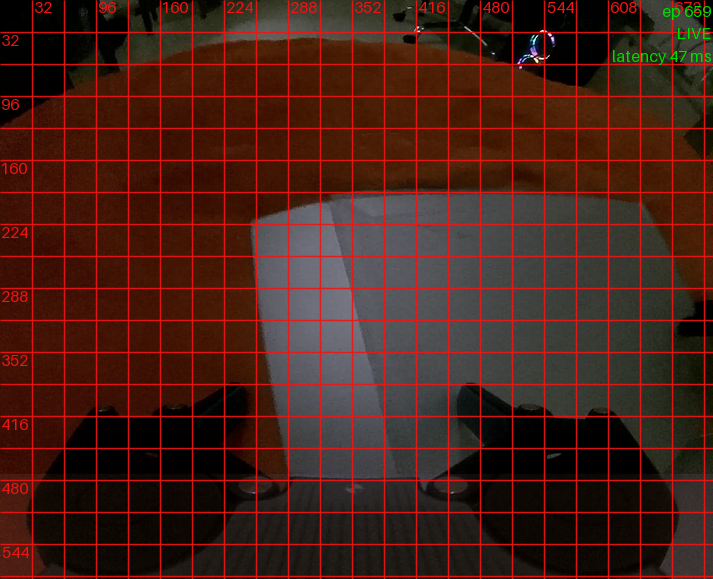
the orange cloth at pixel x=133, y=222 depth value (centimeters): 18
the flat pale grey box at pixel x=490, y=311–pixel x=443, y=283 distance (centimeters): 3
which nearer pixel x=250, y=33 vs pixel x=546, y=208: pixel x=546, y=208
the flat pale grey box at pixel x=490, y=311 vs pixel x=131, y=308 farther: flat pale grey box at pixel x=490, y=311
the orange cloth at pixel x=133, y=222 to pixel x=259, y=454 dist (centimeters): 16
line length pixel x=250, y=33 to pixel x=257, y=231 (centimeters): 152
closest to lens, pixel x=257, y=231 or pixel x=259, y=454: pixel x=259, y=454
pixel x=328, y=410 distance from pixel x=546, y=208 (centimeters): 23
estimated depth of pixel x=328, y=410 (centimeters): 16
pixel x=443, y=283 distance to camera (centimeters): 19
